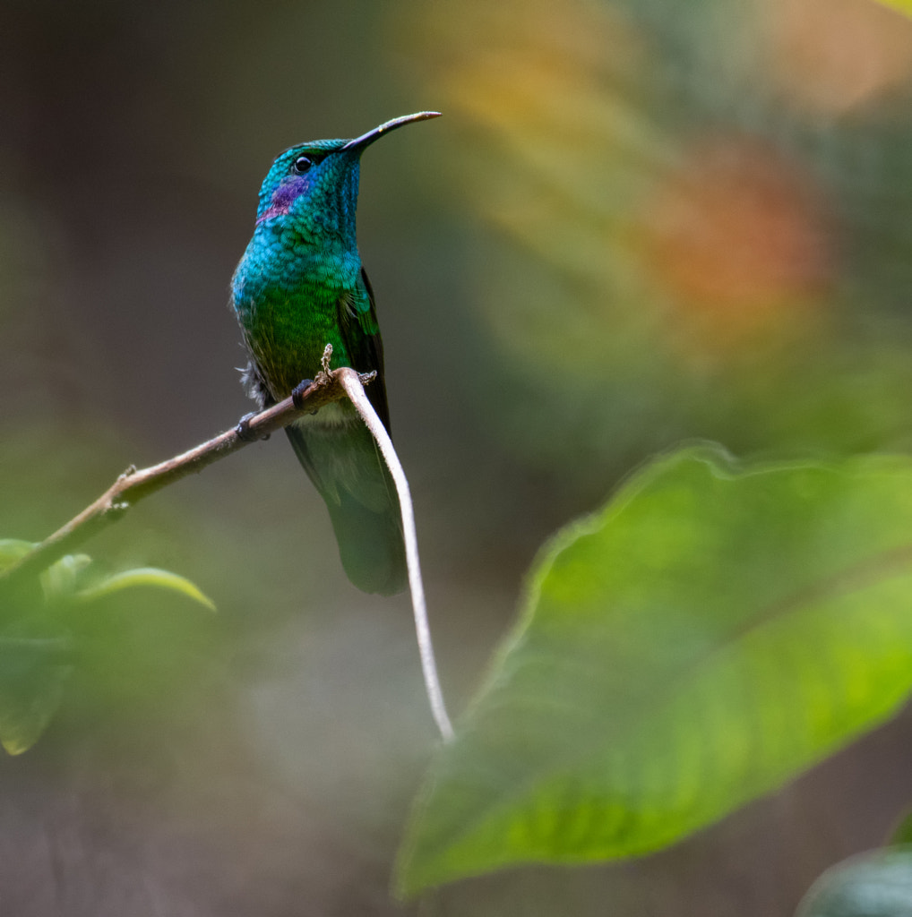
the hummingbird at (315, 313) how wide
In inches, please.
Around 1.0 in across.
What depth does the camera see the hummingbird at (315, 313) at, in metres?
0.292 m.
